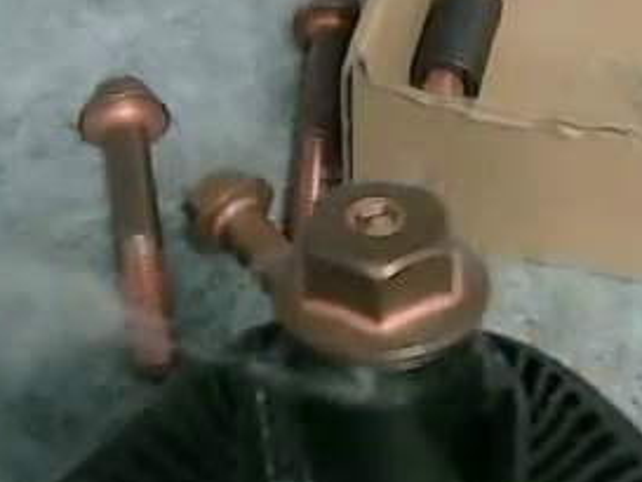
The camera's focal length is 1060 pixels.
### What is the distance between the camera and the point at (236, 10)? No need to be exact.
Approx. 309 millimeters

### What's the z-distance of the sleeved bolt near (379, 283) from the camera? No need to be exact.
Approx. 105 millimeters

### Let me know the depth of the point at (318, 414). No need to be exact.
Approx. 114 millimeters

### Of the point at (415, 335) and the point at (577, 151), which is a longer way from the camera?
The point at (577, 151)

### Distance of the point at (452, 8) from camera < 140 millimeters? True or false?
False

### From where this photo was taken, how far away is the point at (633, 217)? No need to be exact.
Approx. 226 millimeters

